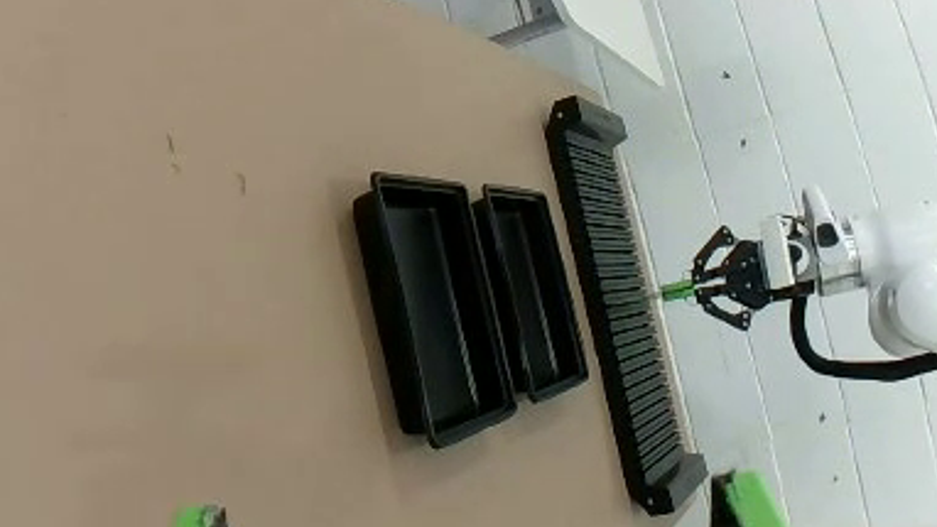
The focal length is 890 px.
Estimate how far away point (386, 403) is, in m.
0.577
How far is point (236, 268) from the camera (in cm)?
47.9
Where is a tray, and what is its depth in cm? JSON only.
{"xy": [469, 381], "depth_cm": 67.9}
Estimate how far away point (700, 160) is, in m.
2.108
